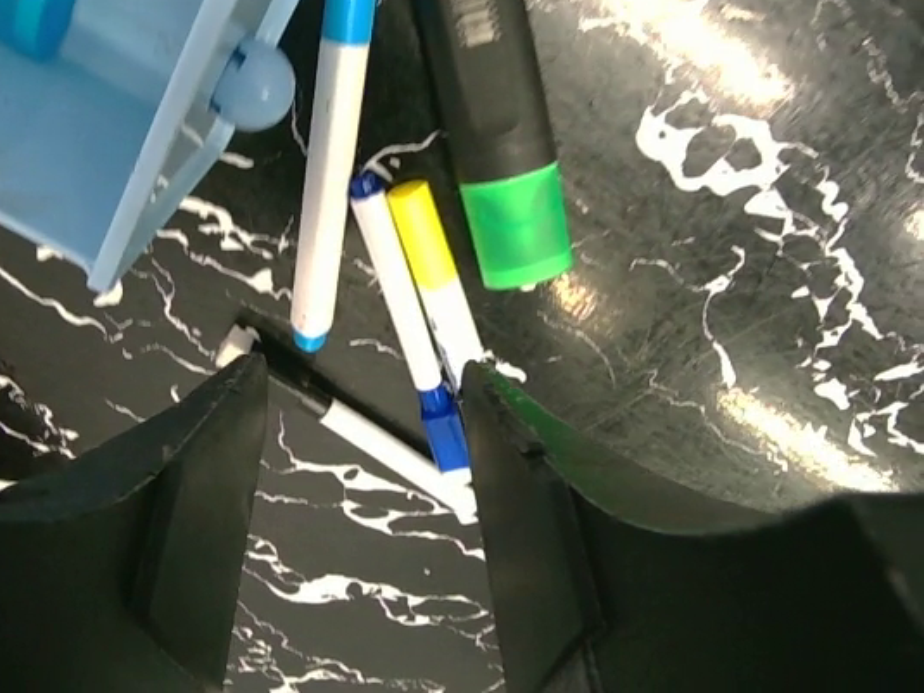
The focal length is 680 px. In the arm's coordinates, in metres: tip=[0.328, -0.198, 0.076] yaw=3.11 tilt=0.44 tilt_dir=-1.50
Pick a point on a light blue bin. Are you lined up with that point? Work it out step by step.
Light blue bin: pixel (78, 149)
Spot straight below the gripper: (376, 272)
Error right in the image: about -0.069 m
Error up in the image: about 0.043 m
Image right, in the arm's axes = (cos(yaw), sin(yaw)) = (cos(3.11), sin(3.11)) = (-1.000, 0.032)
Image up, in the arm's axes = (-sin(yaw), cos(yaw)) = (-0.032, -1.000)
Move = error right * image right + error up * image up = -0.069 * (-1.000, 0.032) + 0.043 * (-0.032, -1.000) = (0.068, -0.045) m
New position = tip + move = (0.328, -0.198) + (0.068, -0.045) = (0.396, -0.243) m
Distance to move = sqrt(0.068^2 + (-0.045)^2) = 0.082 m
Lined up (within 0.02 m)? 0.082 >= 0.02, so no
